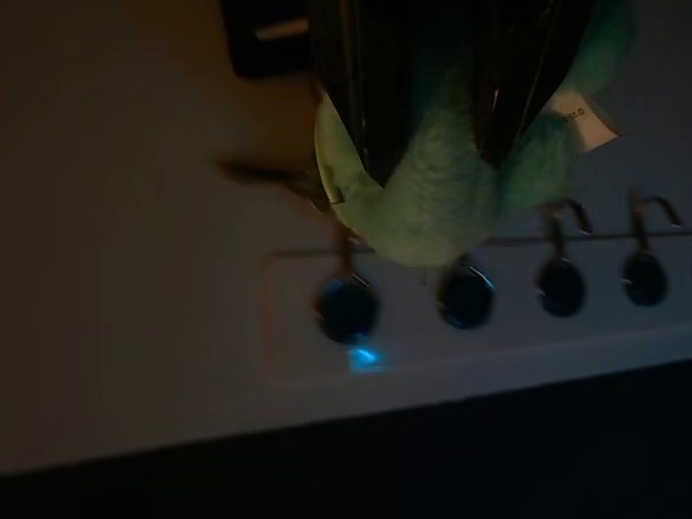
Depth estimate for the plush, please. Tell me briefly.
Roughly 9.2 centimetres.
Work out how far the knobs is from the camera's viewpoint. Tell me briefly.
Around 16.8 centimetres.
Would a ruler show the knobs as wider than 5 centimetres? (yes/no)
No
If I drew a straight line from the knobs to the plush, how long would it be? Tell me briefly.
About 8.2 centimetres apart.
